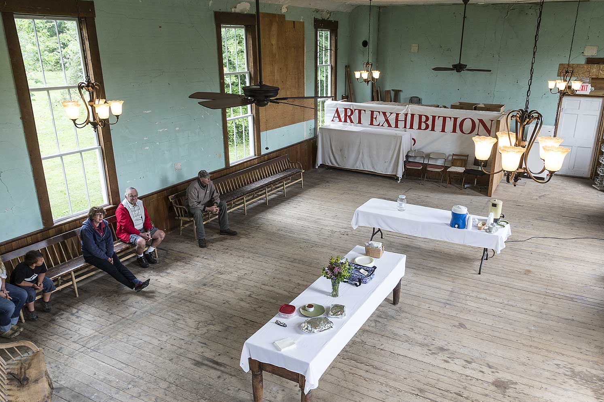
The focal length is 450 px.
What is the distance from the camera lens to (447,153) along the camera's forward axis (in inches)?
437

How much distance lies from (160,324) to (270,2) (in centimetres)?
721

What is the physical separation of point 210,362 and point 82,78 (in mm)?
4351

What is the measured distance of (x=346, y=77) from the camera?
13.4 m

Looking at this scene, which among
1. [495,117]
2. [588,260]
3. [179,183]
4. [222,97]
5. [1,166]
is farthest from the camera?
[495,117]

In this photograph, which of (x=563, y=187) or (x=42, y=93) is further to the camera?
(x=563, y=187)

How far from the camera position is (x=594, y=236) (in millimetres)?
7841

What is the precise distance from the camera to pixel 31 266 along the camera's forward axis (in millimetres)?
5508

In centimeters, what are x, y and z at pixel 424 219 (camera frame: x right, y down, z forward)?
(187, 28, 680)

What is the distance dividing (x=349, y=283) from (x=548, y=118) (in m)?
9.65

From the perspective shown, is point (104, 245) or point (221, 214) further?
point (221, 214)

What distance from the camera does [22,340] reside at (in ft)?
17.3

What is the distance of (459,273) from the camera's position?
660cm

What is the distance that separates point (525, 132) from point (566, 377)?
906 cm

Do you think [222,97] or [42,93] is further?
[42,93]

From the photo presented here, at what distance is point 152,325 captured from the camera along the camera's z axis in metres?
5.50

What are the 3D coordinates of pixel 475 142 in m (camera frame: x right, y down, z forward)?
(1.60, -0.54, 4.09)

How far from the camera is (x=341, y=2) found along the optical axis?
38.0 feet

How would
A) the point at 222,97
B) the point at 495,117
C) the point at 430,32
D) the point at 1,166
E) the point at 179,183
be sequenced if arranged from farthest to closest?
the point at 430,32
the point at 495,117
the point at 179,183
the point at 1,166
the point at 222,97

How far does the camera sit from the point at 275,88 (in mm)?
4243

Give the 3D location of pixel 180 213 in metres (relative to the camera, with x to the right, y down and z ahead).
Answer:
(-2.13, 0.22, 8.06)

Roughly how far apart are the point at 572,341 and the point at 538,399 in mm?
1238

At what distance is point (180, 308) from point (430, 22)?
10.9 m
